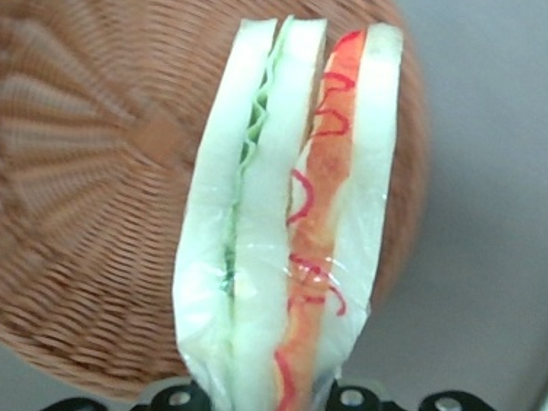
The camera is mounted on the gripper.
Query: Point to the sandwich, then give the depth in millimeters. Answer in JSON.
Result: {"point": [287, 254], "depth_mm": 131}
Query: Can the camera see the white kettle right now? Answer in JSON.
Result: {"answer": false}
